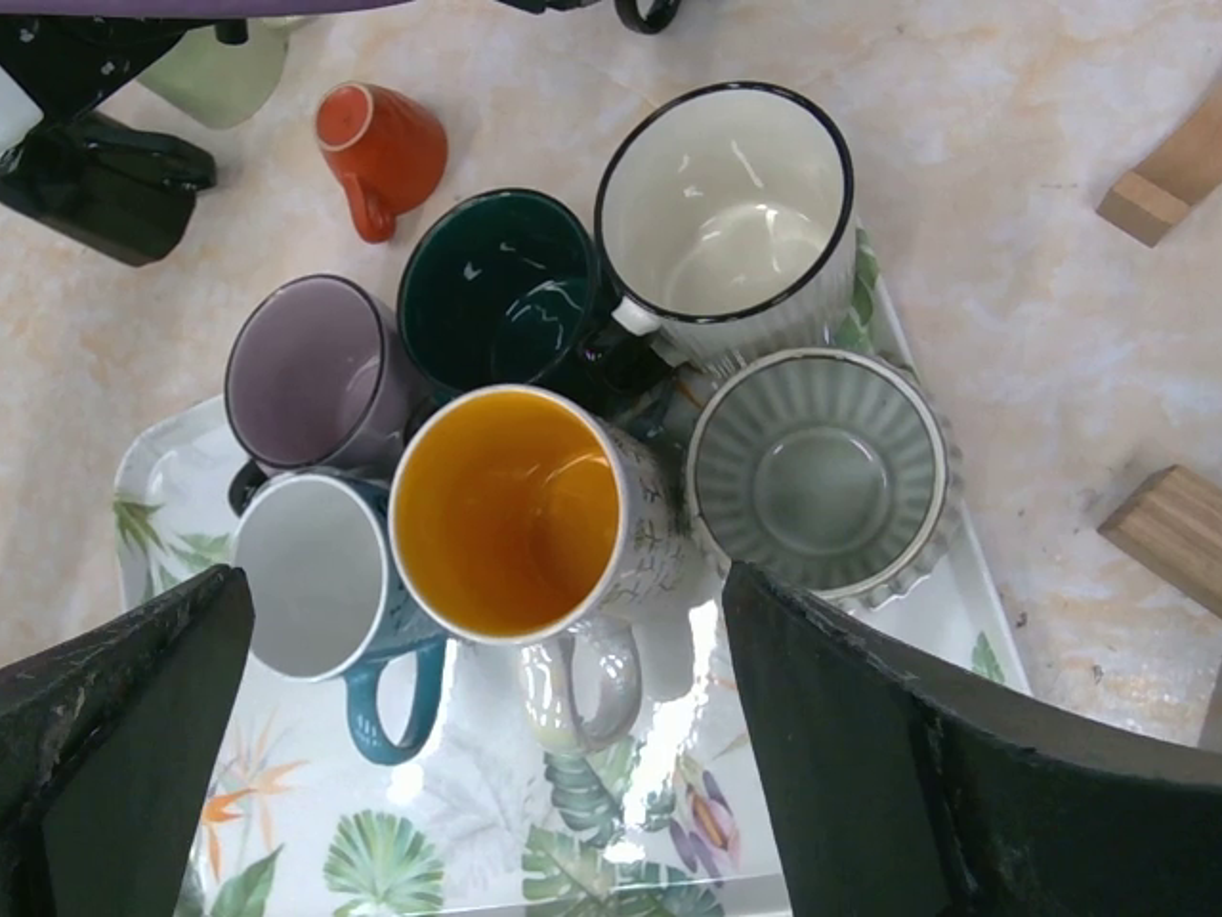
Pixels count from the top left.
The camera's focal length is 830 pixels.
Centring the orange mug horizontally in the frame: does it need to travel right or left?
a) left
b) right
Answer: b)
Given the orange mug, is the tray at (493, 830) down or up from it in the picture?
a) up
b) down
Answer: b)
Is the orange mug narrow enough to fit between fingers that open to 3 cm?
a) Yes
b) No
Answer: b)
